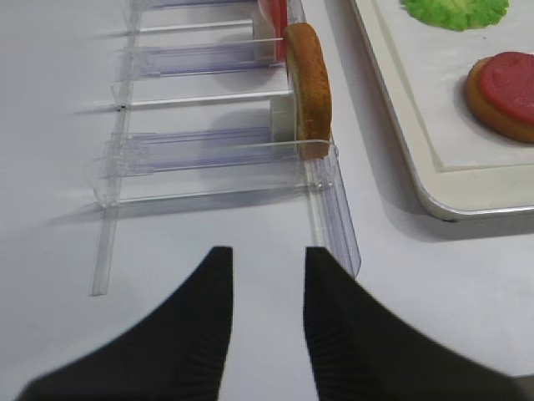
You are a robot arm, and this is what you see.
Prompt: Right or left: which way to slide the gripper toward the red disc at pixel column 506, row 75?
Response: Right.

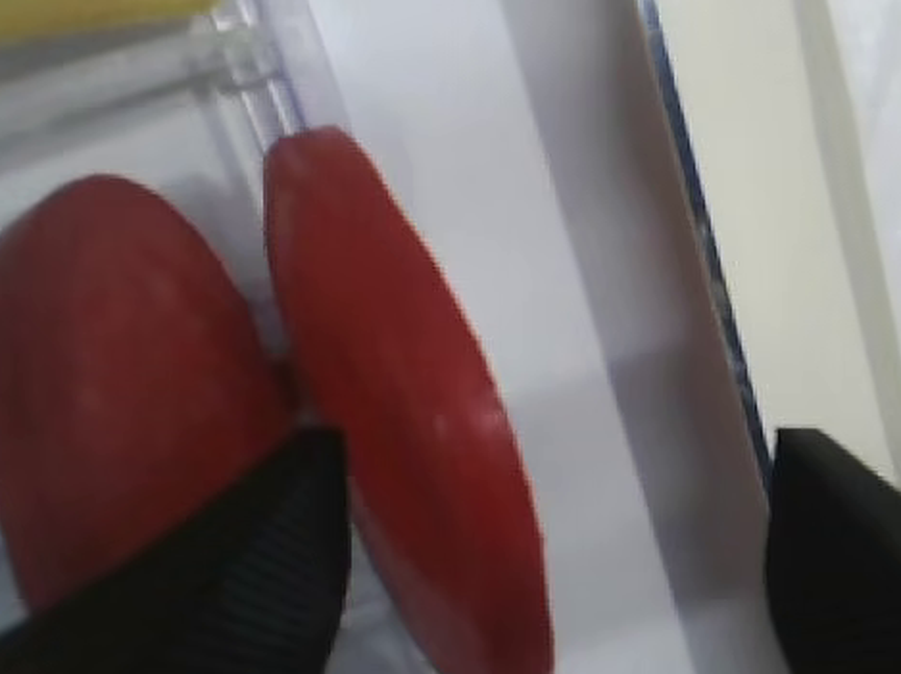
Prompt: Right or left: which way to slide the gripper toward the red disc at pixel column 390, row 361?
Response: Left.

